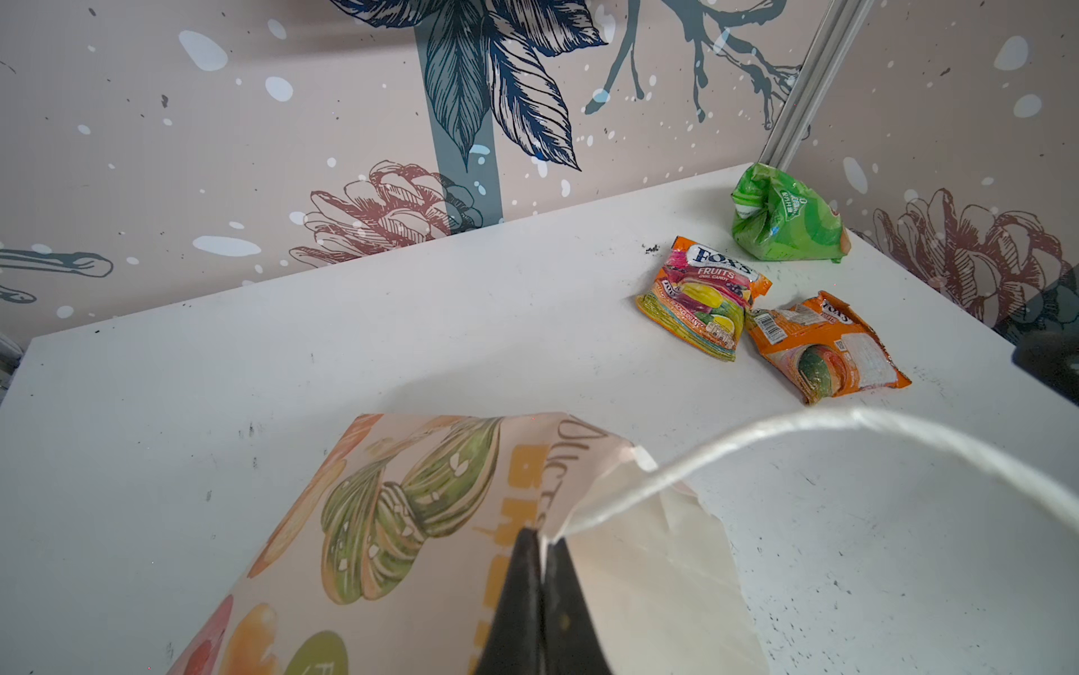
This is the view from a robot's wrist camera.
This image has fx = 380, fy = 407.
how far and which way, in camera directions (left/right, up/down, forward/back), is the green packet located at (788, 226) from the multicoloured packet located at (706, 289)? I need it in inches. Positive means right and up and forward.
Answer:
4.9, 3.2, 1.3
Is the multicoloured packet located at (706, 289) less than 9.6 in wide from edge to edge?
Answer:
Yes.
